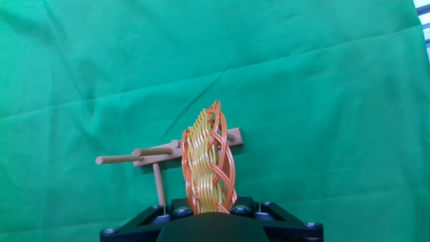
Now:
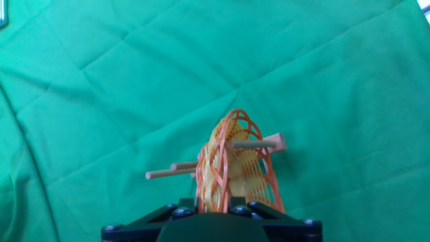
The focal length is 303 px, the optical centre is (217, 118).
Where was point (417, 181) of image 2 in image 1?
[376, 205]
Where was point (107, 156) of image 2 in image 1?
[56, 108]
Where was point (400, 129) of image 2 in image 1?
[373, 152]
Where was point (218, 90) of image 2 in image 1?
[201, 67]
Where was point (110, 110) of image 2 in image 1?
[69, 56]
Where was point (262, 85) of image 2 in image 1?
[249, 73]
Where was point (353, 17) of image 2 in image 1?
[358, 28]
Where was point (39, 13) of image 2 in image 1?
out of view
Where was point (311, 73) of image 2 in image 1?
[302, 75]
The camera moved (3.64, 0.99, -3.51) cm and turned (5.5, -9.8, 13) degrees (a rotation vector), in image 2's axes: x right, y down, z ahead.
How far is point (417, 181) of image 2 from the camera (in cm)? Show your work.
Match in image 1: (376, 205)
Lens distortion: small
Corrected for the turn = (376, 205) rotated by (-5.5, 9.8, -13) degrees = (478, 199)
Disparity in x = 478 − 417 = 61 px
Pixels from centre = 478 − 217 = 261 px
Depth = (focal length × move right − pixels from centre × move ahead) ÷ disparity = (303 × 3.64 − 261 × (-3.51)) ÷ 61 = (1102.92 − (-916.11)) ÷ 61 = 2019.03 ÷ 61 = 33.1 cm
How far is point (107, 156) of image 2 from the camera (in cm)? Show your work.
Match in image 1: (56, 108)
Lens distortion: small
Corrected for the turn = (56, 108) rotated by (-5.5, 9.8, -13) degrees = (121, 165)
Disparity in x = 121 − 107 = 14 px
Pixels from centre = 121 − 217 = -96 px
Depth = (focal length × move right − pixels from centre × move ahead) ÷ disparity = (303 × 3.64 − (-96) × (-3.51)) ÷ 14 = (1102.92 − 336.96) ÷ 14 = 765.96 ÷ 14 = 54.7 cm
